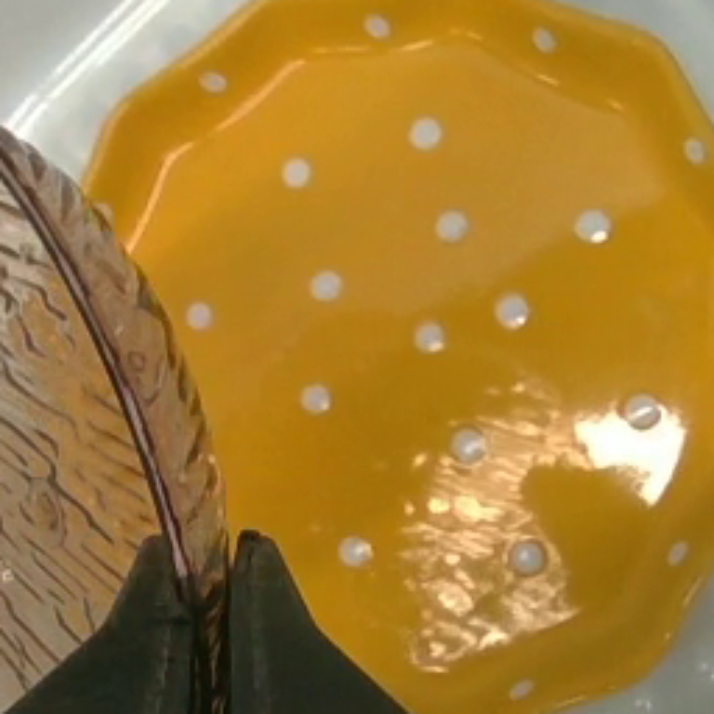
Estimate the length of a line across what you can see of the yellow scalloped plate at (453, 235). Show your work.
Physical size ≈ 18.4 cm
Opposite edges: (255, 1), (679, 620)
Size in pixels = √((679 - 255)² + (620 - 1)²) = 750 px
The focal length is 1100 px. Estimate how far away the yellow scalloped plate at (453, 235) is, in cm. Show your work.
Depth = focal length · physical size / size in pixels = 1100 · 18.4 / 750 = 27.0 cm
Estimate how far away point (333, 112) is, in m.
0.287
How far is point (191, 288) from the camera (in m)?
0.304
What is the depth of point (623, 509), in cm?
25.2
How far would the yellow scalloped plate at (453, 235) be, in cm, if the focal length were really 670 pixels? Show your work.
Depth = focal length · physical size / size in pixels = 670 · 18.4 / 750 = 16.4 cm
